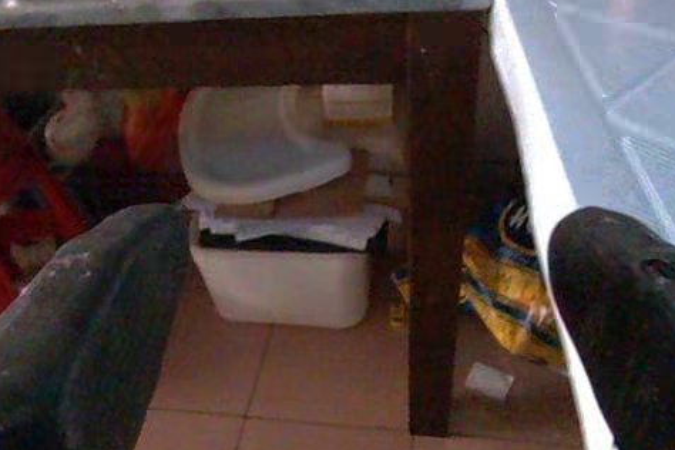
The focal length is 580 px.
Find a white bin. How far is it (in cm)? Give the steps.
Position in the image: (305, 289)
Edge pixels: (198, 266), (367, 300)
Apparent size = √((367 − 198)² + (300 − 266)²) = 172 px
Physical size ≈ 28.8 cm
Distance from the camera = focal length × physical size / apparent size = 580 × 28.8 / 172 = 97.1 cm
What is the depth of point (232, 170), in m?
0.952
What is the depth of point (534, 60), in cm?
32.0
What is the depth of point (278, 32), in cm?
47.8
